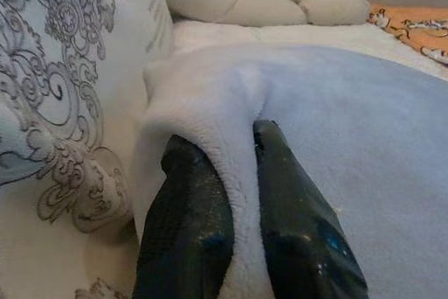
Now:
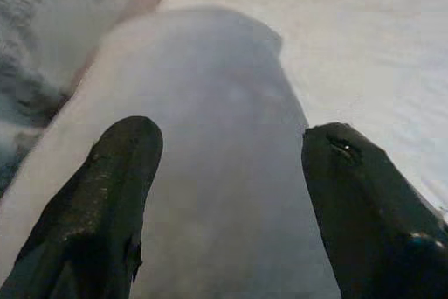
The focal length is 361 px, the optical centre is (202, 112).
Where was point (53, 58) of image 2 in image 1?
[113, 137]
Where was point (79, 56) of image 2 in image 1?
[129, 130]
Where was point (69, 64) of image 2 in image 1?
[123, 142]
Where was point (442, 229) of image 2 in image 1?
on the gripper
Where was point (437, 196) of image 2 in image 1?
out of view
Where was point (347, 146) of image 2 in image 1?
on the gripper
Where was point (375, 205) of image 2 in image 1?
on the gripper
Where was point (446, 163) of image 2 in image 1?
out of view
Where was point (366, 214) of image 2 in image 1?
on the gripper
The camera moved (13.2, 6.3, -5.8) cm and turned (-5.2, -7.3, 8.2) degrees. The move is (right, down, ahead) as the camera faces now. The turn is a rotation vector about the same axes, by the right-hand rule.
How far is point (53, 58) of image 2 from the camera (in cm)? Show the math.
Match in image 1: (113, 137)
Lens distortion: small
With the camera's turn undone = (113, 137) rotated by (5.2, 7.3, -8.2) degrees = (163, 113)
Parallax in x = 163 - 53 = 110 px
Pixels from centre = 163 - 202 = -39 px
Depth = (focal length * move right - pixels from centre * move ahead) / parallax = (361 * 13.2 - (-39) * (-5.8)) / 110 = (4765.2 - 226.2) / 110 = 4539 / 110 = 41.3 cm
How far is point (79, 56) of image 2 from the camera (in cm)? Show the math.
Match in image 1: (129, 130)
Lens distortion: small
With the camera's turn undone = (129, 130) rotated by (5.2, 7.3, -8.2) degrees = (177, 104)
Parallax in x = 177 - 79 = 98 px
Pixels from centre = 177 - 202 = -25 px
Depth = (focal length * move right - pixels from centre * move ahead) / parallax = (361 * 13.2 - (-25) * (-5.8)) / 98 = (4765.2 - 145) / 98 = 4620.2 / 98 = 47.1 cm
